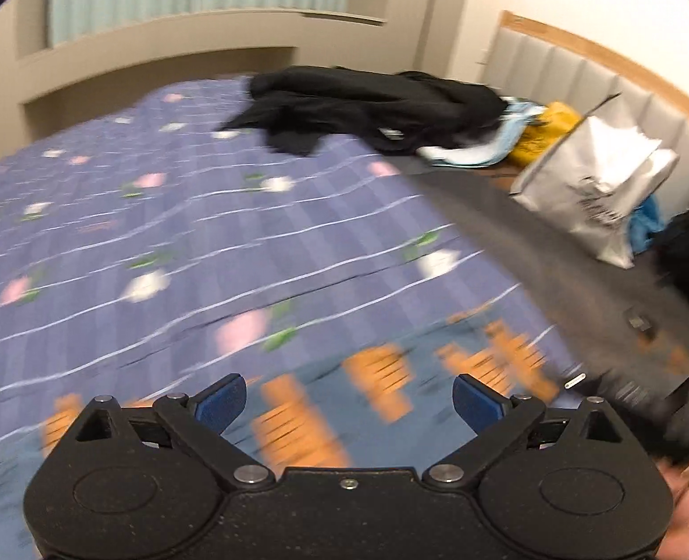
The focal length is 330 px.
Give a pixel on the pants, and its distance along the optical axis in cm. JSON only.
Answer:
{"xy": [381, 391], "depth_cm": 26.8}

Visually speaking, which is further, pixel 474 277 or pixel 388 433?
pixel 474 277

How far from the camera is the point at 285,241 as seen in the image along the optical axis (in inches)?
15.59

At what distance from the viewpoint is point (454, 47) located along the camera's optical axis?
5.394 ft

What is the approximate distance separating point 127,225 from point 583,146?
83.2 cm

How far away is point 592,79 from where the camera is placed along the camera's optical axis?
872 mm

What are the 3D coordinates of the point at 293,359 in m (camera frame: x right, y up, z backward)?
(-0.044, -0.068, -0.279)

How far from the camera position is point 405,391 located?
10.67 inches

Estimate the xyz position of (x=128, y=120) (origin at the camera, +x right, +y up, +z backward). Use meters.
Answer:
(-0.637, 0.482, -0.748)

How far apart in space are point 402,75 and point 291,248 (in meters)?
0.801

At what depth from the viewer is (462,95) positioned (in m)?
0.774

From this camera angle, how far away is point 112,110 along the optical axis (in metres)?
1.194

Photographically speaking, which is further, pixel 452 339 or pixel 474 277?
pixel 474 277

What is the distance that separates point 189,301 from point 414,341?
9.14 inches

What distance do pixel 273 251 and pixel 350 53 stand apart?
5.244 ft

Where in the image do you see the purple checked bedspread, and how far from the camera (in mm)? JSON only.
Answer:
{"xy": [212, 222], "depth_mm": 405}

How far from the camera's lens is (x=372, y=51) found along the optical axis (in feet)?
4.922

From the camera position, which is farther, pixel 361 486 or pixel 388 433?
pixel 388 433

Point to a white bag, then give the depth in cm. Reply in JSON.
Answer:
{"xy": [600, 181], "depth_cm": 49.1}

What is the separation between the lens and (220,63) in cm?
128.3
